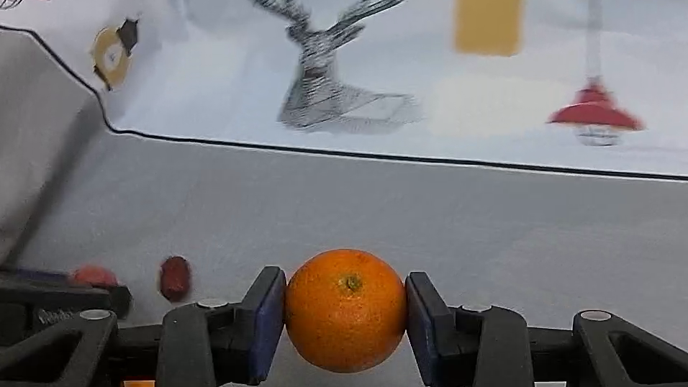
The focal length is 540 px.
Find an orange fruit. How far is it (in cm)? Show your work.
Position in the image: (344, 298)
Edge pixels: (345, 249), (345, 372)
Apparent span = 372 - 249 = 123 px
True span ≈ 3.3 cm
Distance from the camera = focal length × true span / apparent span = 540 × 3.3 / 123 = 14.5 cm
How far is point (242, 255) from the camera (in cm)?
36.6
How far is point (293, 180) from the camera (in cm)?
42.2
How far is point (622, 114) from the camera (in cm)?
42.3
